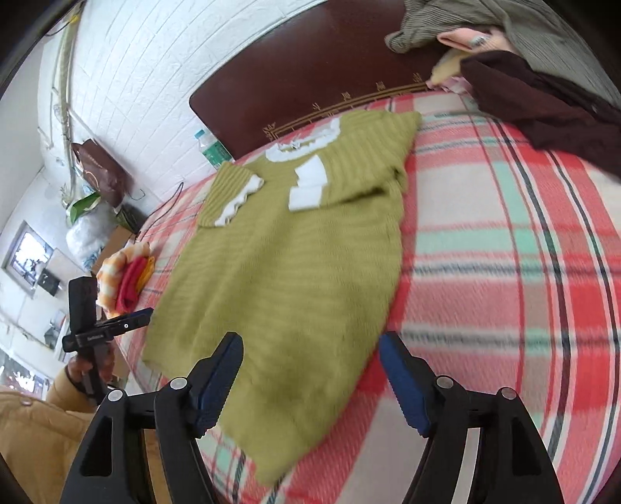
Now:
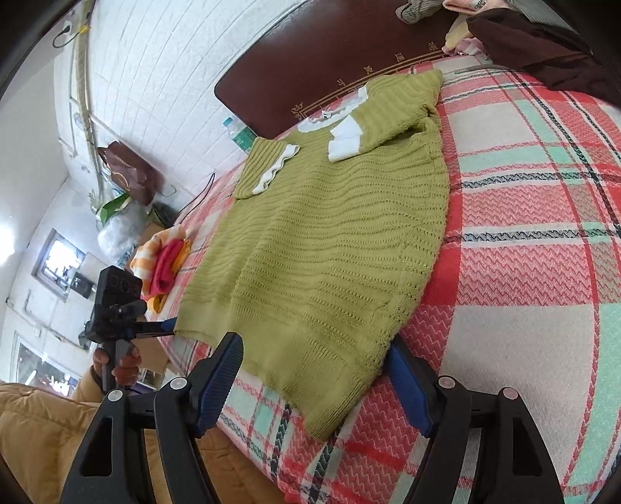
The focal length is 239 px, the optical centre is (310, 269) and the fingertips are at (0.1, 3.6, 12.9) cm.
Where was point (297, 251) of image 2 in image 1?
[253, 306]
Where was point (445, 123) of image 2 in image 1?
[412, 183]
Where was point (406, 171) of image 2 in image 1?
[361, 244]
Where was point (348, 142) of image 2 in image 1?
[309, 192]
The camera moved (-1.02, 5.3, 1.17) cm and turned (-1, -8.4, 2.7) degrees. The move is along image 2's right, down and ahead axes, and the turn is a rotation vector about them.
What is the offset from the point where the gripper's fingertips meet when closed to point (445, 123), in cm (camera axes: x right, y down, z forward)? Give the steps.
In image 1: (412, 183)
Lens distortion: too large to triangulate
Depth ≈ 17.8 cm
Right of the camera ≈ 13.5 cm
Down from the camera ≈ -14.6 cm
From the fingertips = (right, down, depth) - fingertips = (13.5, -14.6, 17.8) - (0.1, 3.6, 12.9) = (13.4, -18.2, 4.9) cm
Is that point where the fingertips would close? no
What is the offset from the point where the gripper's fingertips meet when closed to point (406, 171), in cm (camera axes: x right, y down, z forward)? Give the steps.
In image 1: (361, 244)
Lens distortion: too large to triangulate
Depth ≈ 17.3 cm
Right of the camera ≈ 7.8 cm
Down from the camera ≈ -8.0 cm
From the fingertips = (right, down, depth) - fingertips = (7.8, -8.0, 17.3) - (0.1, 3.6, 12.9) = (7.7, -11.6, 4.4) cm
Is that point where the fingertips would close? no
